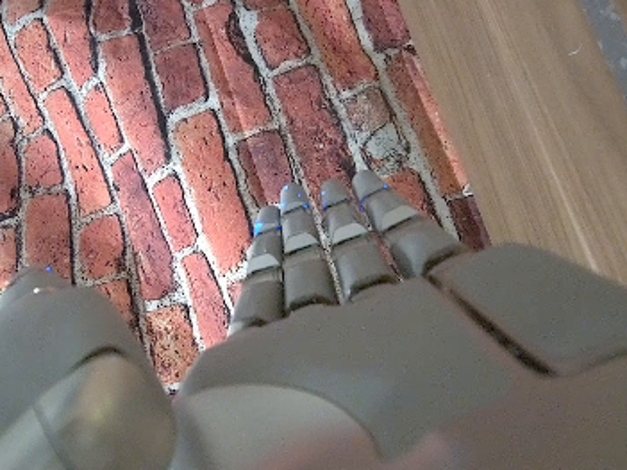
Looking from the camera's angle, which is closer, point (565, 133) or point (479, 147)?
point (565, 133)

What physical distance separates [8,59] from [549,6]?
668mm

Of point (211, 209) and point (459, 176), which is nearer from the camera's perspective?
point (211, 209)

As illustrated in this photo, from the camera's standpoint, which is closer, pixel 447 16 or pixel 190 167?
pixel 447 16

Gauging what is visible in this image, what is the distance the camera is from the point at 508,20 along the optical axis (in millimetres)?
308

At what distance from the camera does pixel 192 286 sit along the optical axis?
19.29 inches

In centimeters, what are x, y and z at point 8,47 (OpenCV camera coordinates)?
(-46.0, -26.1, 52.0)

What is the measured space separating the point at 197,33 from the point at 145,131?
142mm

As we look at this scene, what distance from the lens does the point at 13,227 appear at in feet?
1.611

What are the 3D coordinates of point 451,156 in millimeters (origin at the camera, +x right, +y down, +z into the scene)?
(156, -87, 504)

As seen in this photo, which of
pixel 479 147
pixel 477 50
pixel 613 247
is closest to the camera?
pixel 613 247

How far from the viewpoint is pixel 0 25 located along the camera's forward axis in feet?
1.705

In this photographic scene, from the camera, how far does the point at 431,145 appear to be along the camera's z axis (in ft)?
1.650

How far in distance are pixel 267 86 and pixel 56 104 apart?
1.051 ft

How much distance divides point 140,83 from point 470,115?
38.7 cm

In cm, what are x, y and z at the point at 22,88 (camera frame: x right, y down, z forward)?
(-44.4, -20.6, 53.4)

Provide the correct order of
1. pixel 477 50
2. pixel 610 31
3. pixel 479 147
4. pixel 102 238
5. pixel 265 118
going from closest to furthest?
pixel 610 31 → pixel 477 50 → pixel 479 147 → pixel 265 118 → pixel 102 238

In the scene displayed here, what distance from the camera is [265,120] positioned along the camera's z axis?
476 mm

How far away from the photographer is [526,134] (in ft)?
1.111

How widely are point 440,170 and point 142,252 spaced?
15.27 inches

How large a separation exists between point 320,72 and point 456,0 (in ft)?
0.570

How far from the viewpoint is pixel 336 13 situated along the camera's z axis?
1.719ft

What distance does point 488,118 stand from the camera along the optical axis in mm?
387
